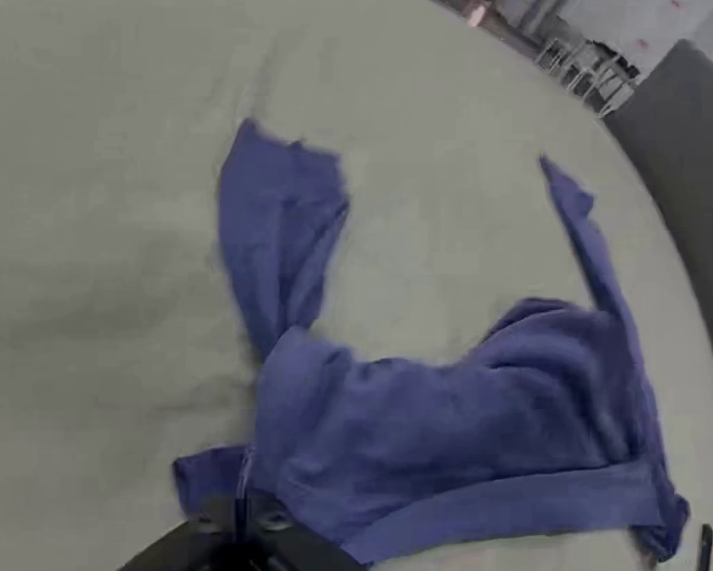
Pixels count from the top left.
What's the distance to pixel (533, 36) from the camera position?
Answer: 523 centimetres.
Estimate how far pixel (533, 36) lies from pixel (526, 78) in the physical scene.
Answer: 598 centimetres.
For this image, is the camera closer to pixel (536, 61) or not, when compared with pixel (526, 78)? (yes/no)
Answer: No.
